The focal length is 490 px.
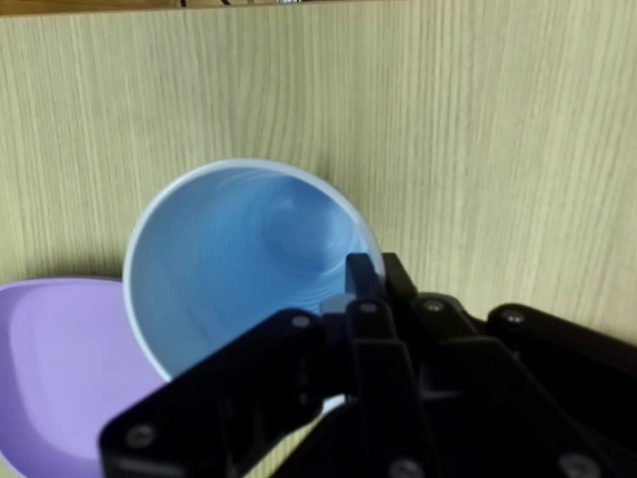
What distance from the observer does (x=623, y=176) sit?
0.30 m

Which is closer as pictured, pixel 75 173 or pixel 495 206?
pixel 495 206

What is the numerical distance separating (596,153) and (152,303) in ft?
0.86

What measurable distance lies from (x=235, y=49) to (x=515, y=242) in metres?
0.21

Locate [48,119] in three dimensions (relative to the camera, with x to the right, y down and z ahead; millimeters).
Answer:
(-188, -84, 327)

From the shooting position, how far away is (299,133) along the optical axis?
1.014ft

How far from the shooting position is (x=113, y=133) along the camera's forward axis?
324 mm

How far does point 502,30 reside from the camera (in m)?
0.28

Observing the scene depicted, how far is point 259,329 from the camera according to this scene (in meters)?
0.12

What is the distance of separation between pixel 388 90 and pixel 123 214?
20.0 cm

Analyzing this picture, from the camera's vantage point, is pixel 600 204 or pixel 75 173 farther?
pixel 75 173

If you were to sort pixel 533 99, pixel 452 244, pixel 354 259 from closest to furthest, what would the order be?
pixel 354 259 → pixel 533 99 → pixel 452 244

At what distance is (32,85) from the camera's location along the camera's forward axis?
0.32m

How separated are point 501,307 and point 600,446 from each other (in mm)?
50

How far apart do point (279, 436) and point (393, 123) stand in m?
0.23

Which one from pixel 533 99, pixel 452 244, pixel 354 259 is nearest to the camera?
pixel 354 259

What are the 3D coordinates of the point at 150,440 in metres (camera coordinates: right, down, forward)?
(-0.029, 0.035, 0.083)

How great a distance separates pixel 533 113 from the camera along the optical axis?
29.1 cm

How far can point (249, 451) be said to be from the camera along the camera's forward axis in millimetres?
101

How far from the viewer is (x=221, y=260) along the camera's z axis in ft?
0.74

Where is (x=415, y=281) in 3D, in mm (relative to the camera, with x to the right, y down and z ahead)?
(64, 28, 326)

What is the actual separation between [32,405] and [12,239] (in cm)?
14.0

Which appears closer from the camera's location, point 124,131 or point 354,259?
point 354,259
